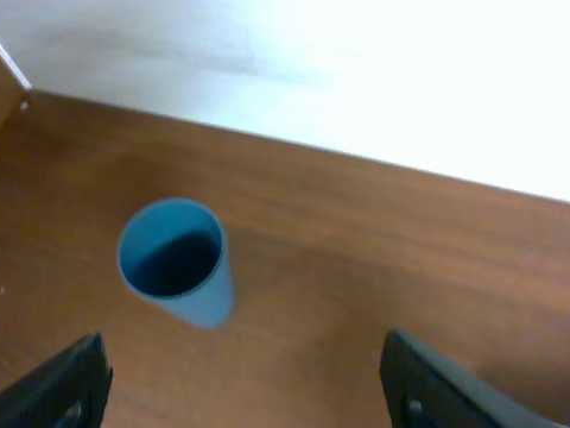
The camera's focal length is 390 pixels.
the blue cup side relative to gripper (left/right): Left
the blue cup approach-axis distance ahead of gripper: 26.9 centimetres
